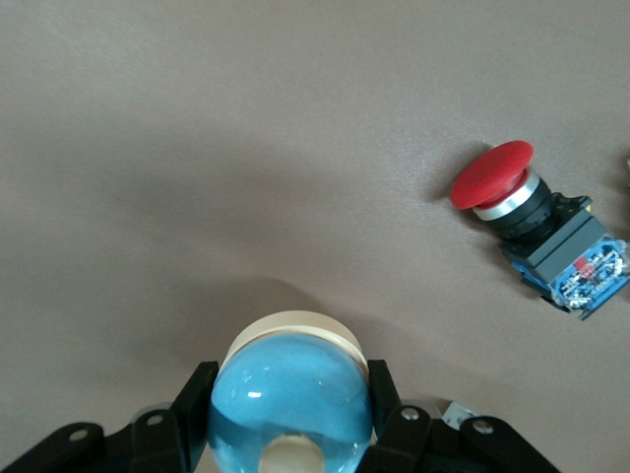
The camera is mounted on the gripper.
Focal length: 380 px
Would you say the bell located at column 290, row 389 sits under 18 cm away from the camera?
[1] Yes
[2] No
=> 1
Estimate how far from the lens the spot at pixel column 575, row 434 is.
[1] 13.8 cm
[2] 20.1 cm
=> 2
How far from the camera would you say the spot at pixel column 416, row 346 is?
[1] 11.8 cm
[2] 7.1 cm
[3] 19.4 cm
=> 3
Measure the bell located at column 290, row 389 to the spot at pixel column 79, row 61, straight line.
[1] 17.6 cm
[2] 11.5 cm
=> 1
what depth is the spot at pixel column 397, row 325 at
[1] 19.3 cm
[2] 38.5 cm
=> 1
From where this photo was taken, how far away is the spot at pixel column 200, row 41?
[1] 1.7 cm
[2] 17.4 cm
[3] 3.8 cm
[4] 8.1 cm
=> 2
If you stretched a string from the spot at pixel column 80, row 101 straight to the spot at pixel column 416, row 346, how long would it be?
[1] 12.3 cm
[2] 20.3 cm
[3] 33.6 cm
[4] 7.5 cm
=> 2
